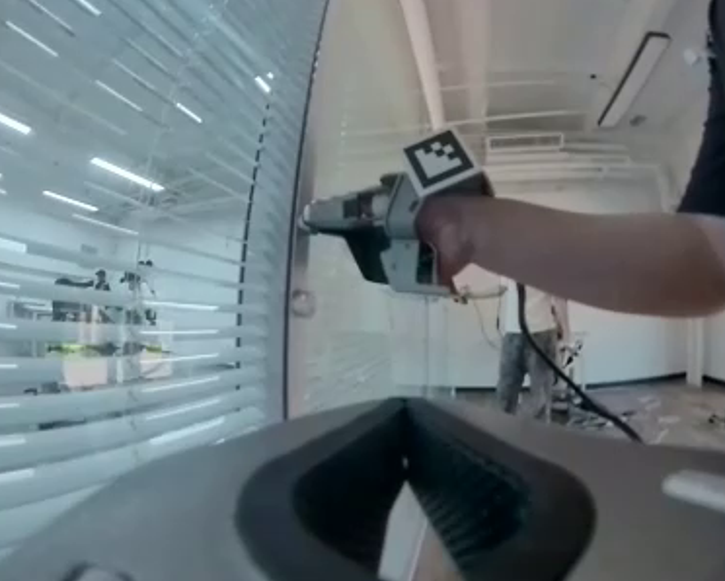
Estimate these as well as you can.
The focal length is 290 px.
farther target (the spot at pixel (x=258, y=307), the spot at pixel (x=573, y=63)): spot at pixel (x=573, y=63)
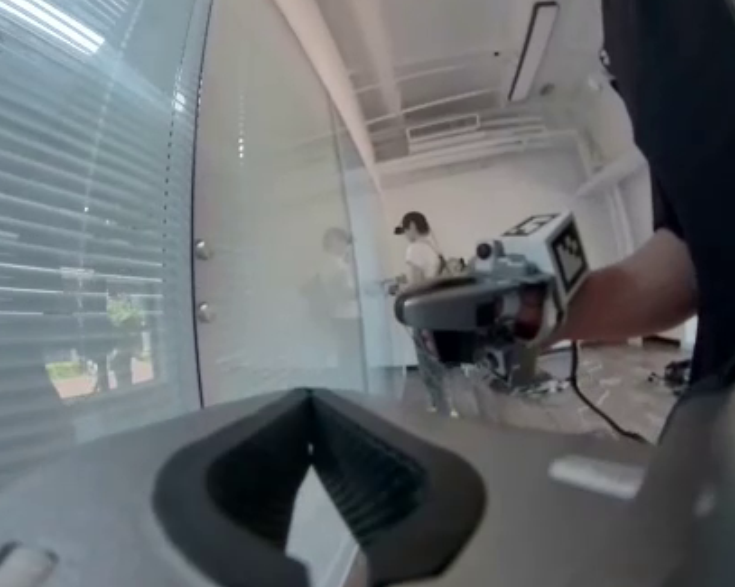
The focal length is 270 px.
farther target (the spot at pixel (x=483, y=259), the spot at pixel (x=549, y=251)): spot at pixel (x=483, y=259)
